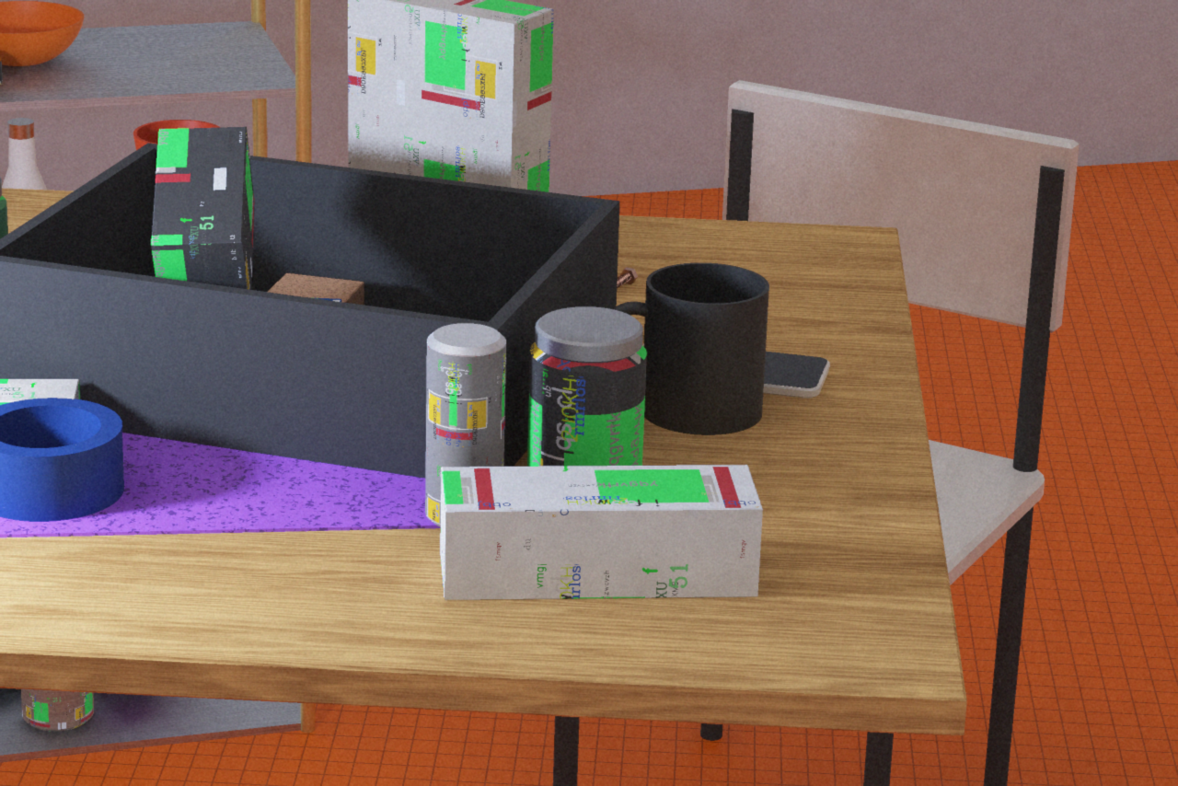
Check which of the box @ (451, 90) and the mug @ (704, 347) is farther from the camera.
the box
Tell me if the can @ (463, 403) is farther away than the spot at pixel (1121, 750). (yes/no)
no
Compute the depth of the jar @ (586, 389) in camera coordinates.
2.00 metres
